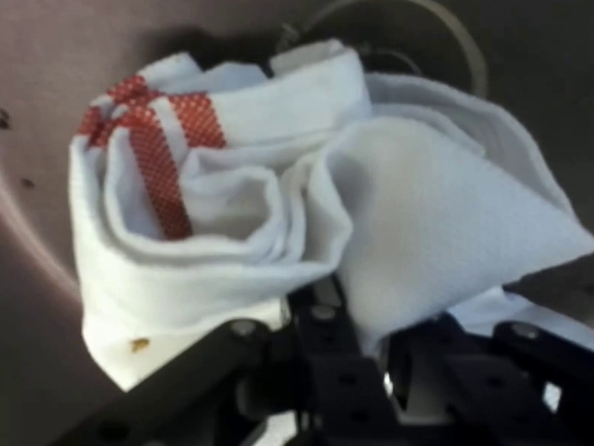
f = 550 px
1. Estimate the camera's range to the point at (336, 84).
14.7 cm
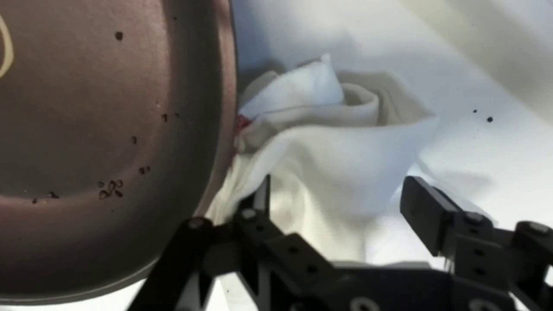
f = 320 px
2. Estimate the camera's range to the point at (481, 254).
9.5 cm
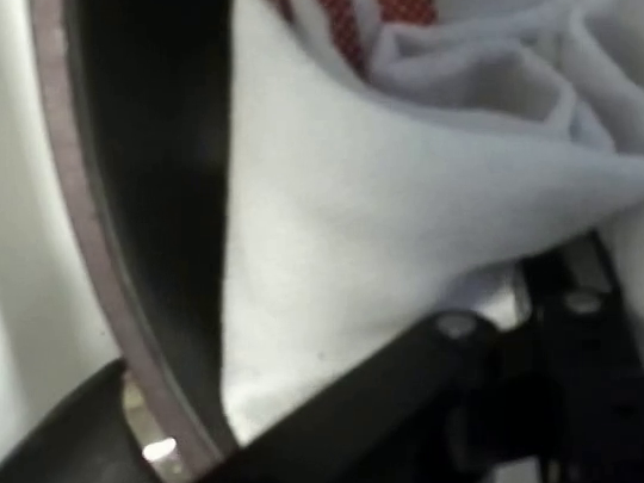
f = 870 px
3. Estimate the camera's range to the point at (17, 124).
19.1 cm
